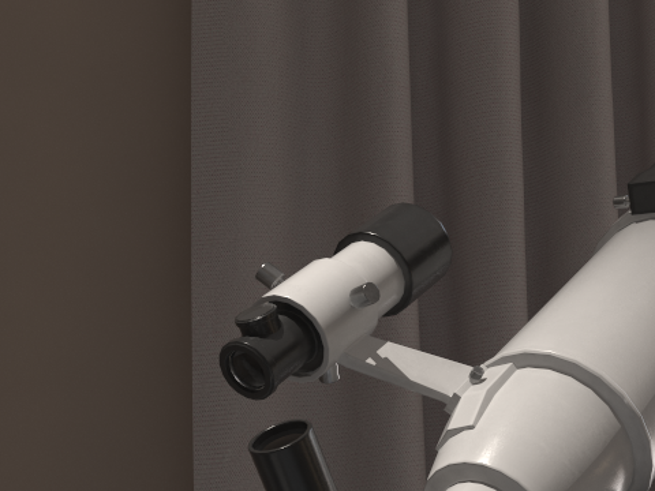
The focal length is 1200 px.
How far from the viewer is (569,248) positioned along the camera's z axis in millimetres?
1319

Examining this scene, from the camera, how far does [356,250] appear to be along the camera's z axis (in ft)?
1.88

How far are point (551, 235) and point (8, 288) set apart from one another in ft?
1.92

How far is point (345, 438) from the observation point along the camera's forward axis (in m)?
1.29

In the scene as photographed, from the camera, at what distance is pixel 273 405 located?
1.29m

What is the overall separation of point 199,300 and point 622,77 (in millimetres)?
571

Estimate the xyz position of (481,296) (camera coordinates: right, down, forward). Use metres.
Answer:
(0.16, 0.05, 1.29)

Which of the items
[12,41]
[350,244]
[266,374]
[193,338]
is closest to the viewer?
[266,374]

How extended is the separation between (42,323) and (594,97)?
64 centimetres

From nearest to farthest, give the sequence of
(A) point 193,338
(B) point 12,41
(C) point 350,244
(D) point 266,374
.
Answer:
(D) point 266,374 → (C) point 350,244 → (A) point 193,338 → (B) point 12,41

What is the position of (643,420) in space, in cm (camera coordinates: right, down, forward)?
(14, 8, 52)

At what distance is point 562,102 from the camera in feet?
4.43

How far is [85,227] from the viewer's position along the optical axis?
1.39 m

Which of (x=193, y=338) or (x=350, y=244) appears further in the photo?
(x=193, y=338)

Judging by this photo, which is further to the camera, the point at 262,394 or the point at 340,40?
the point at 340,40

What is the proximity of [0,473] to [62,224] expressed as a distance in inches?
10.7

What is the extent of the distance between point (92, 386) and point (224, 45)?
1.29 feet

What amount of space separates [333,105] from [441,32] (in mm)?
154

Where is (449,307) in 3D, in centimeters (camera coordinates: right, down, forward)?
(14, 7, 135)

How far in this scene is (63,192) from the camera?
1.39 meters

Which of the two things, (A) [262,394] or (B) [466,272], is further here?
(B) [466,272]

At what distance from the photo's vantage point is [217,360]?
1.29 meters

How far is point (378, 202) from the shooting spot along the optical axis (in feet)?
4.21
